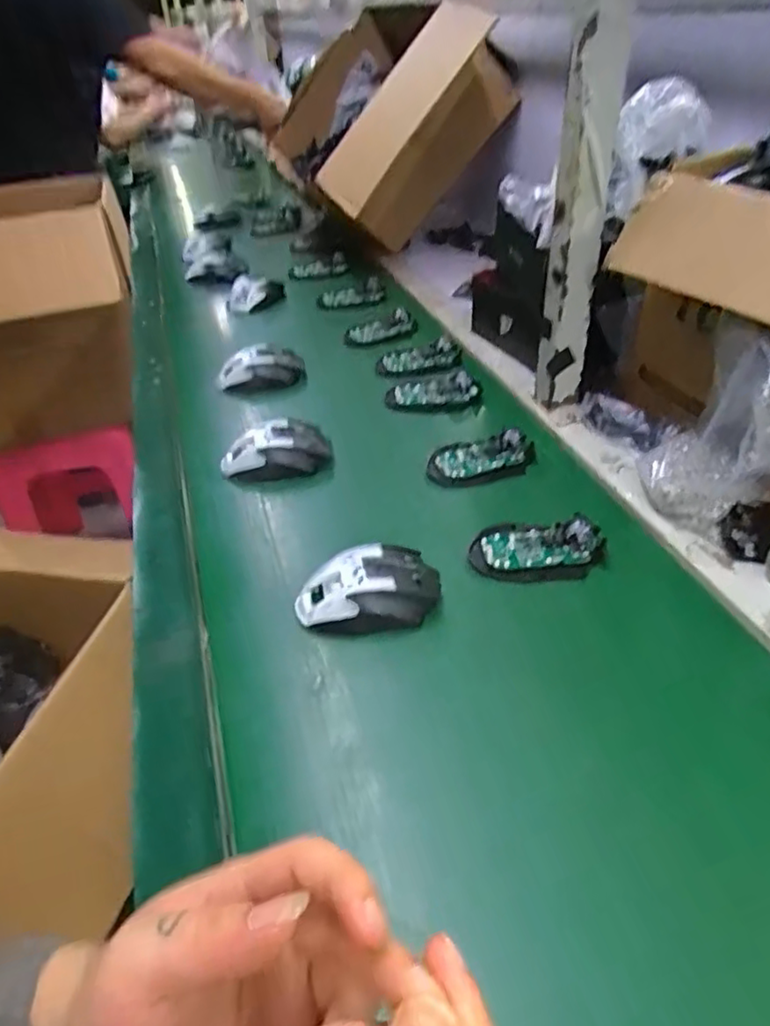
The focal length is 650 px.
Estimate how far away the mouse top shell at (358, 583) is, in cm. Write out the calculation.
Edges: (294, 602), (441, 583)
True size ≈ 11.9 cm
Size in pixels = √((441 - 294)² + (602 - 583)²) = 148 px
Distance from the camera = focal length · true size / size in pixels = 650 · 11.9 / 148 = 52.3 cm
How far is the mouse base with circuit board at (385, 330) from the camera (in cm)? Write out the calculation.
Edges: (343, 339), (415, 319)
True size ≈ 10.9 cm
Size in pixels = √((415 - 343)² + (339 - 319)²) = 75 px
Distance from the camera = focal length · true size / size in pixels = 650 · 10.9 / 75 = 94.5 cm
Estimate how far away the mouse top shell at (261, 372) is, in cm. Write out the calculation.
Edges: (217, 377), (305, 365)
True size ≈ 11.5 cm
Size in pixels = √((305 - 217)² + (377 - 365)²) = 89 px
Distance from the camera = focal length · true size / size in pixels = 650 · 11.5 / 89 = 84.0 cm
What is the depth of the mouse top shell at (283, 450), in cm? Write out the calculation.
Edges: (220, 463), (332, 450)
True size ≈ 12.1 cm
Size in pixels = √((332 - 220)² + (463 - 450)²) = 113 px
Distance from the camera = focal length · true size / size in pixels = 650 · 12.1 / 113 = 69.6 cm
